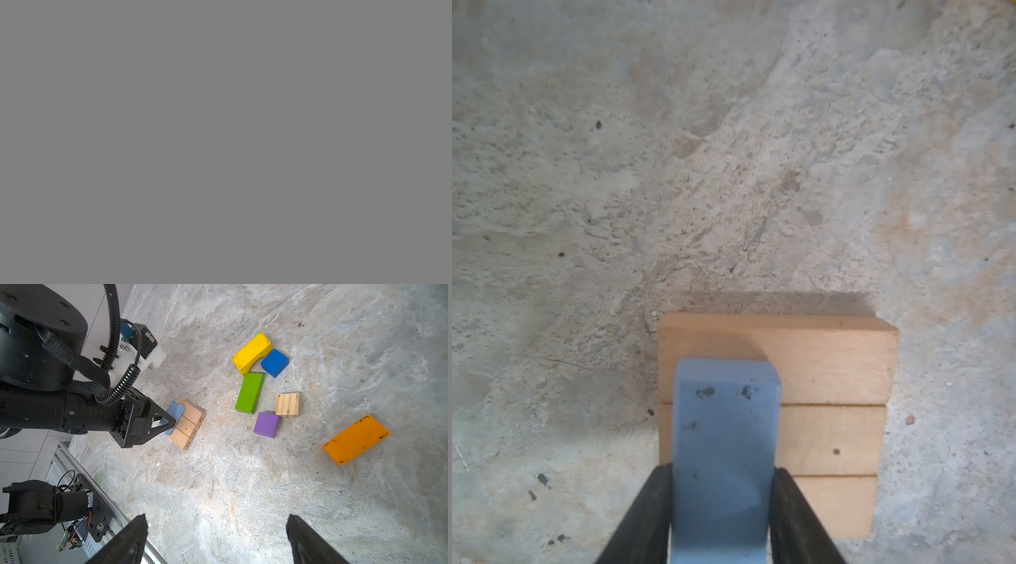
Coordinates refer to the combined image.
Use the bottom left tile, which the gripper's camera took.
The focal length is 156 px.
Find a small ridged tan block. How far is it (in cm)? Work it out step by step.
Position in the image: (287, 403)
Endpoints: (286, 416), (288, 393)
Apparent size = √((288 - 286)² + (416 - 393)²) = 23 px
Actual size ≈ 3.1 cm
Depth = focal length × actual size / apparent size = 156 × 3.1 / 23 = 21.0 cm
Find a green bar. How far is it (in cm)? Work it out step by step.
Position in the image: (250, 393)
Endpoints: (244, 412), (255, 373)
Apparent size = √((255 - 244)² + (412 - 373)²) = 41 px
Actual size ≈ 6.3 cm
Depth = focal length × actual size / apparent size = 156 × 6.3 / 41 = 24.0 cm
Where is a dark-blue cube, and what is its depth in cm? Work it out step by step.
Position in the image: (274, 362)
Endpoints: (267, 355), (282, 370)
Apparent size = √((282 - 267)² + (370 - 355)²) = 21 px
Actual size ≈ 3.2 cm
Depth = focal length × actual size / apparent size = 156 × 3.2 / 21 = 23.8 cm
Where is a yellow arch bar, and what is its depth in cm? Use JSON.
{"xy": [252, 352], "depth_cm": 24.8}
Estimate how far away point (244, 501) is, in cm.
23.9
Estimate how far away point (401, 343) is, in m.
0.190
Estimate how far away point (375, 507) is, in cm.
17.3
